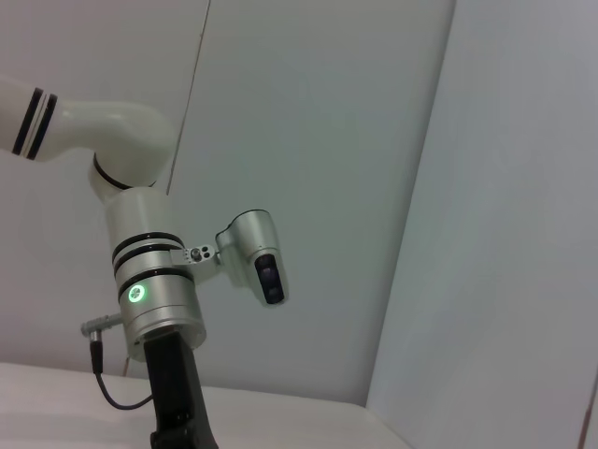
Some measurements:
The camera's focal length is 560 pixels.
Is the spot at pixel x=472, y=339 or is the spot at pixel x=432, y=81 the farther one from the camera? the spot at pixel x=432, y=81
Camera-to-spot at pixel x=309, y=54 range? approximately 82.2 centimetres
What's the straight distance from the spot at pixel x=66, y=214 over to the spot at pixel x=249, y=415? approximately 36.0 centimetres
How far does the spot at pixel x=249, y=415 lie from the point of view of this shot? approximately 76.2 centimetres
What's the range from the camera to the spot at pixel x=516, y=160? approximately 71.8 centimetres
